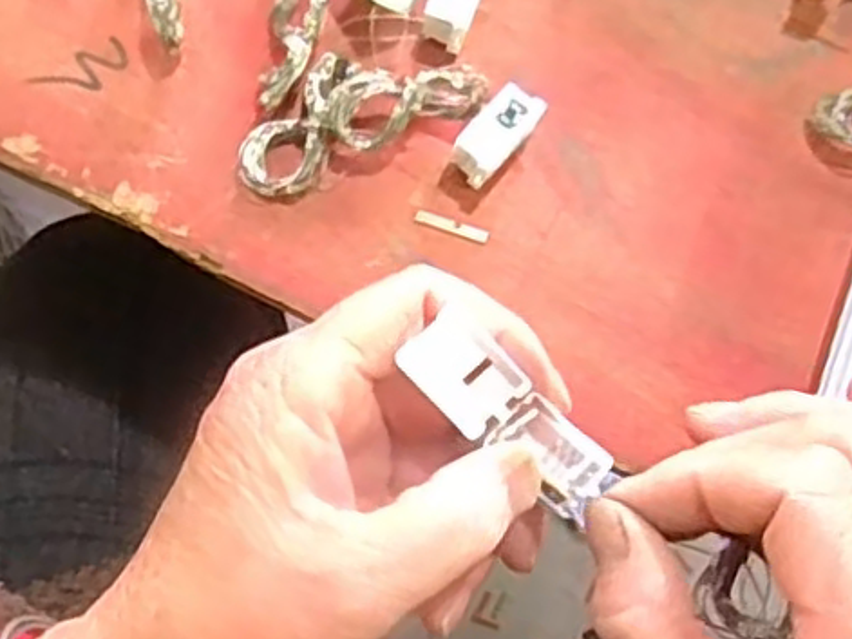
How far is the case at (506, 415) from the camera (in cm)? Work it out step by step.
Edges: (403, 343), (583, 525)
Physical size ≈ 5.9 cm
Size in the image = √((583 - 403)² + (525 - 343)²) = 256 px
Focal length ≈ 1050 px
Distance = focal length × physical size / size in the image = 1050 × 5.9 / 256 = 24.2 cm
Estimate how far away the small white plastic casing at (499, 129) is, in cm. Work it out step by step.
Edges: (542, 99), (466, 182)
Physical size ≈ 3.3 cm
Size in the image = √((542 - 466)² + (182 - 99)²) = 113 px
Distance = focal length × physical size / size in the image = 1050 × 3.3 / 113 = 30.7 cm
